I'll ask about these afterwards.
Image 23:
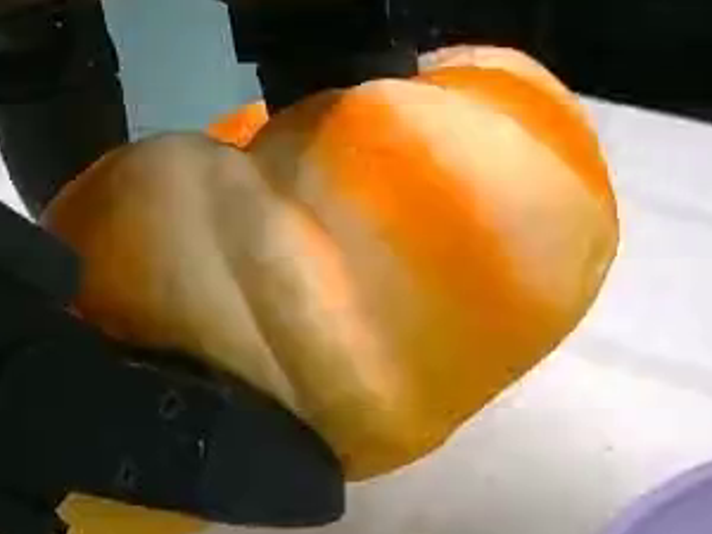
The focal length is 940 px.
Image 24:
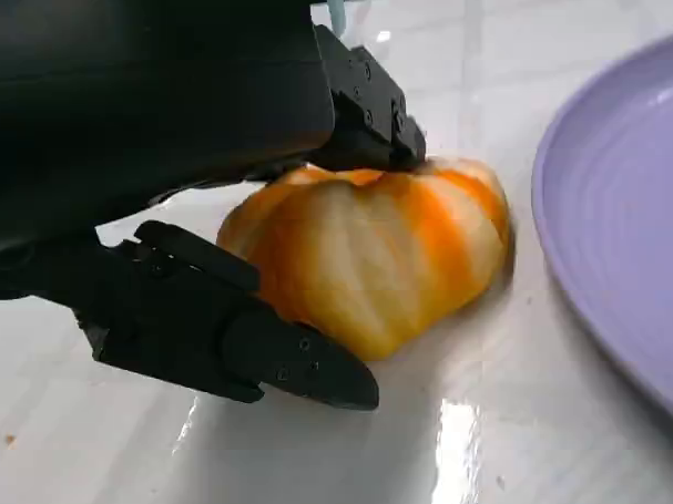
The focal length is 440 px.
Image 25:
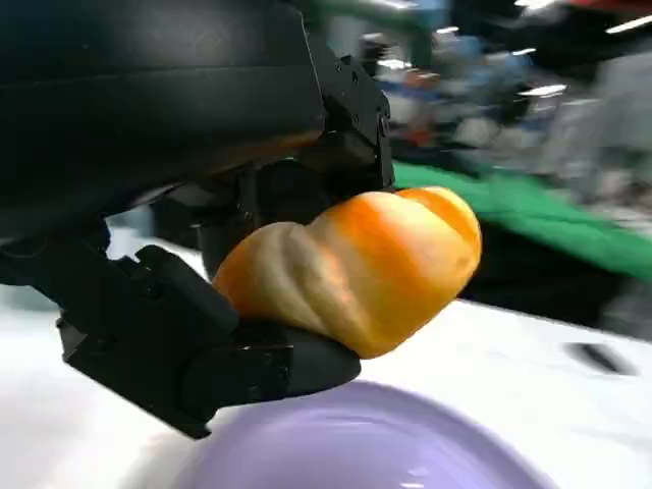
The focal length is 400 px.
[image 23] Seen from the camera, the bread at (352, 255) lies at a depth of 116 mm.
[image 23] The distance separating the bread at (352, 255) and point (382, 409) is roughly 20 mm.
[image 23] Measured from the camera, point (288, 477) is 115 mm away.
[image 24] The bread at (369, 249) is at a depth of 128 mm.
